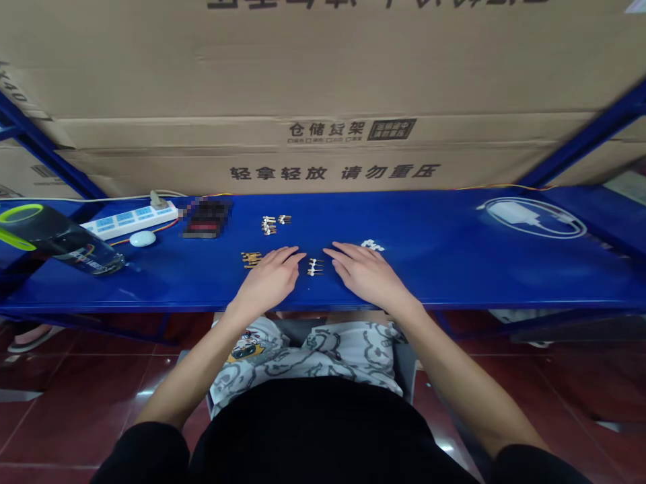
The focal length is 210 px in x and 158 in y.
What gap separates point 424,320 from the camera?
0.334m

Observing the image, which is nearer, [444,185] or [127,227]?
[127,227]

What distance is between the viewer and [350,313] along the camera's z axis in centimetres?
58.2

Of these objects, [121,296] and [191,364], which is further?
[121,296]

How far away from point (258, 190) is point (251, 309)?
407mm

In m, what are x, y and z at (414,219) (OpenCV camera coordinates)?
(0.228, -0.079, 0.630)

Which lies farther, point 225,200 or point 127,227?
point 225,200

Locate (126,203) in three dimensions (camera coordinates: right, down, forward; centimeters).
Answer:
(-53.6, -14.2, 48.2)

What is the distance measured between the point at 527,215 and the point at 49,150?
1034 mm

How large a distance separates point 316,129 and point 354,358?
2.073 ft

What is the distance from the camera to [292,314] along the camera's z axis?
902mm

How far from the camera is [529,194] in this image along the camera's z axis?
0.675 m

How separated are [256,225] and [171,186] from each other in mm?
271

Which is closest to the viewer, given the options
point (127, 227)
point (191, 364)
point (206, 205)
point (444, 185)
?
point (191, 364)

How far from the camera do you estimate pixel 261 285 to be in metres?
0.307

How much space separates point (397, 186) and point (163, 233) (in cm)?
60.5

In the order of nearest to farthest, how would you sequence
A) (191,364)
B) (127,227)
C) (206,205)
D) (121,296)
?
(191,364), (121,296), (127,227), (206,205)

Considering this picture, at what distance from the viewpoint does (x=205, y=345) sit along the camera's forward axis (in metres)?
0.273

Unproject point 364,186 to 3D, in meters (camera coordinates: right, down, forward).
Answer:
(0.100, -0.192, 0.598)

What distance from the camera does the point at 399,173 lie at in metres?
0.571

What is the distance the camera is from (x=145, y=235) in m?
0.388

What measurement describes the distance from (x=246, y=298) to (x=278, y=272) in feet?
0.231

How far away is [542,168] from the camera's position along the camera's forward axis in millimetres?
641
